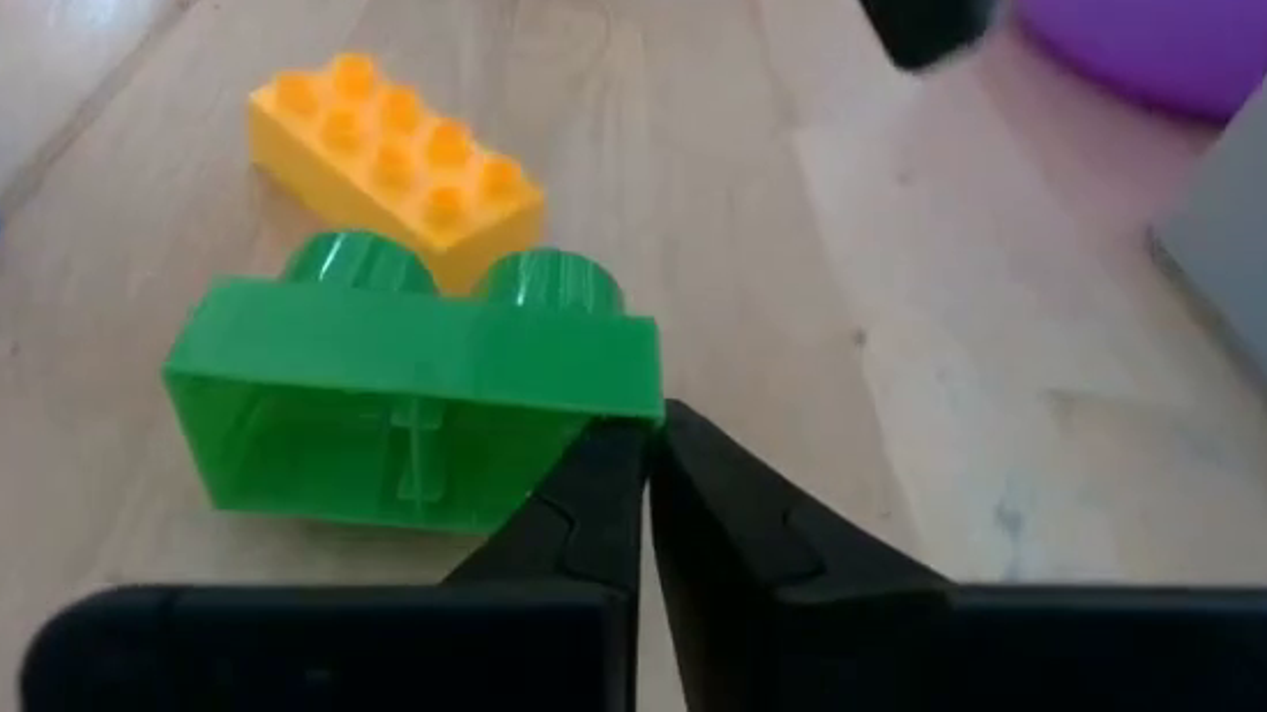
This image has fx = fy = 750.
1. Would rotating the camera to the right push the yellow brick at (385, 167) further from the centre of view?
yes
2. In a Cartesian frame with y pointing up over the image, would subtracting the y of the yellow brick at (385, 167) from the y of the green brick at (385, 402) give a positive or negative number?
negative
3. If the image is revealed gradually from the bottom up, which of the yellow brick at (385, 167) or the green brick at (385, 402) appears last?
the yellow brick
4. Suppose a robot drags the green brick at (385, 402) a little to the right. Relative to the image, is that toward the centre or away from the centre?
toward the centre
